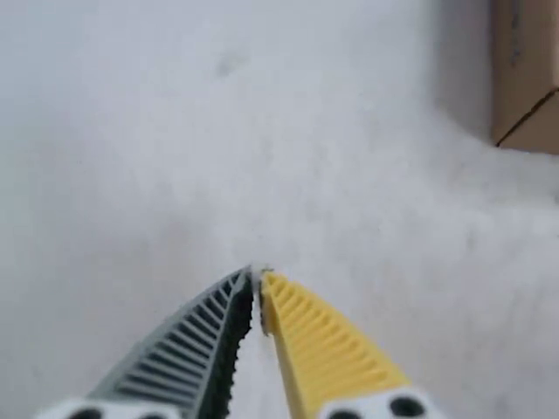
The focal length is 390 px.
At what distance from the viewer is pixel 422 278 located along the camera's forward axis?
18.3 cm

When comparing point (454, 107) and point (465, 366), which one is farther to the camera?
point (454, 107)

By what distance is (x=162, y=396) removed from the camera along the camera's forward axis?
3.17 inches

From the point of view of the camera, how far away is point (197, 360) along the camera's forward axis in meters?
0.092

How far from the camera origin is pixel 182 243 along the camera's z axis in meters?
0.189

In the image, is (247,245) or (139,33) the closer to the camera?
(247,245)

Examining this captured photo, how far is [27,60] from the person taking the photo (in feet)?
0.739

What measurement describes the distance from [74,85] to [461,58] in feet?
0.716

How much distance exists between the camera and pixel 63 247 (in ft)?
0.618

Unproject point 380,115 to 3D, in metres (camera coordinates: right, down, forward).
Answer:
(0.054, -0.051, 0.213)

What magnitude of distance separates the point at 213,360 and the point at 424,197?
0.142 meters

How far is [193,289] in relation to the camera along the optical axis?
0.596ft

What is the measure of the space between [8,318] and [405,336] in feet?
0.585

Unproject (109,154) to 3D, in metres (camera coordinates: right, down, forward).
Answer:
(-0.088, -0.029, 0.205)

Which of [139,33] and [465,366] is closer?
[465,366]

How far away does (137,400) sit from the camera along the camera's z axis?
7.9cm

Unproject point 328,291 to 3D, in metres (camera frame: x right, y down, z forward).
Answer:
(0.022, 0.038, 0.181)

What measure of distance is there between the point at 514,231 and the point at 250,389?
0.144 meters

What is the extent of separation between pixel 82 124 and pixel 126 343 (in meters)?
0.117

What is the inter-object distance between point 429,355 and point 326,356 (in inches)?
3.87

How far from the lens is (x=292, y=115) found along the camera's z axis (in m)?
0.212
